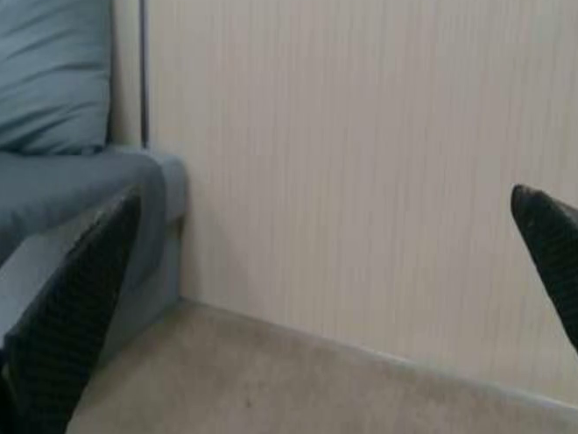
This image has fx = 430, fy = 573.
Distance between the wall at (395,95) and the spot at (495,202) please about 23.5 cm
Checking: how far is the spot at (493,329) from my camera right now? about 83.2 cm
What's the length of the vector from the spot at (355,121) to the spot at (495,141)? about 25.9 cm
distance camera the wall at (395,95) about 81.2 cm
please estimate depth for the spot at (71,187) about 73.2 cm
The spot at (352,410) and the spot at (426,240): distance? about 28.4 cm
